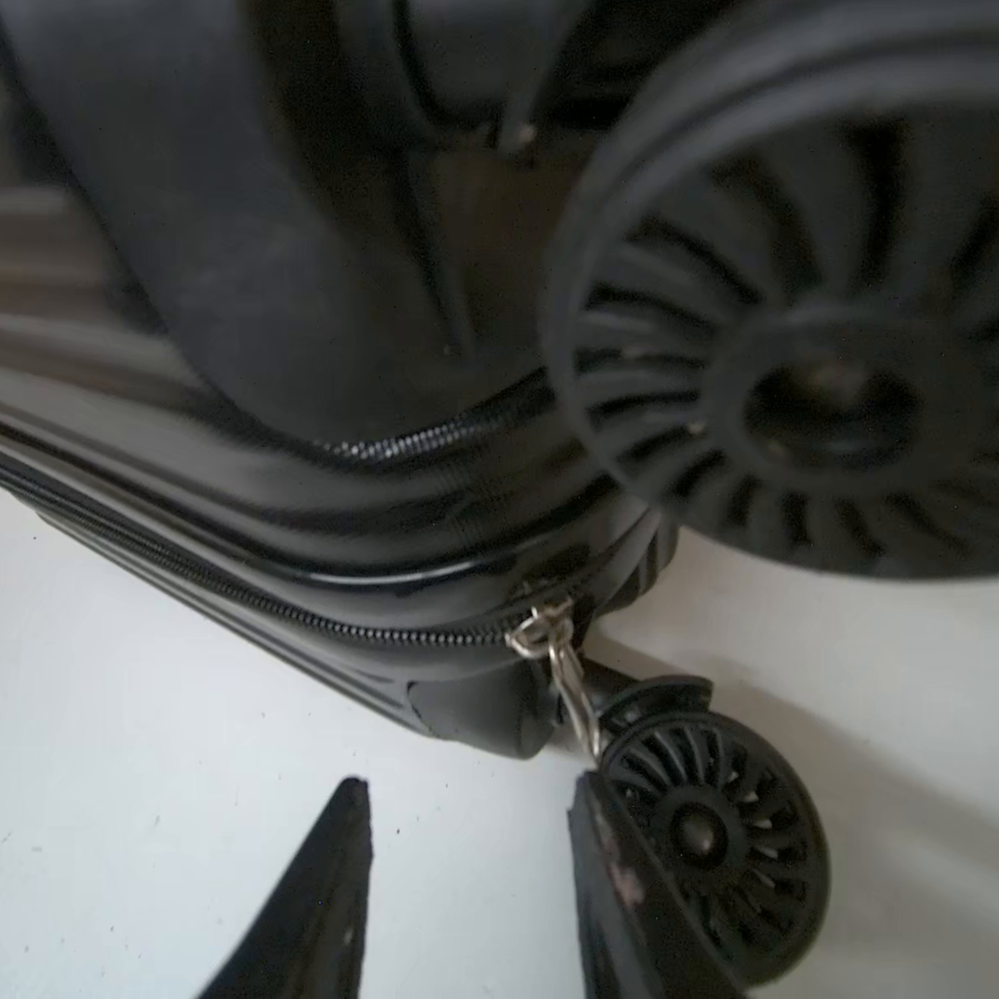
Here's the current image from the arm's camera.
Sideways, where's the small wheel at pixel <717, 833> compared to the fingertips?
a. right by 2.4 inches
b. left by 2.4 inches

a

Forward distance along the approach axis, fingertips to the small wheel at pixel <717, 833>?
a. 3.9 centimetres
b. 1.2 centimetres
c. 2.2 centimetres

c

